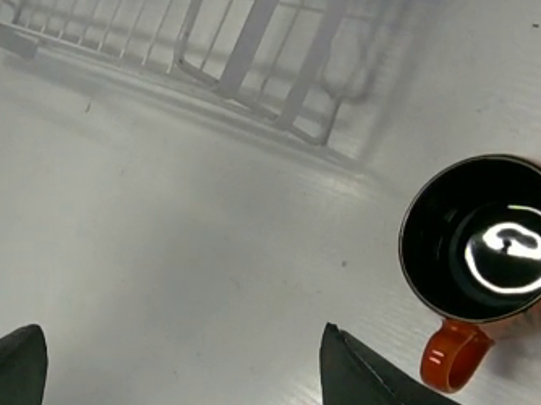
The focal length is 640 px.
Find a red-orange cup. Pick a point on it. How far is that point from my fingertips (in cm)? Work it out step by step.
Where the fingertips would meet: pixel (179, 342), depth ~ 14.9 cm
Red-orange cup: pixel (501, 247), depth ~ 30.1 cm
Ahead = object depth - fingertip depth = 30.1 - 14.9 = 15.2 cm
Right of the fingertips ~ 14.7 cm
Down from the fingertips ~ -2.6 cm
Total distance = sqrt(ahead**2 + right**2 + down**2) = sqrt(15.2**2 + 14.7**2 + (-2.6)**2) = 21.3 cm
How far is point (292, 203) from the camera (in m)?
0.400
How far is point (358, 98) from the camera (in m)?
0.381
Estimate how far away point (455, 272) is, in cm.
30.6
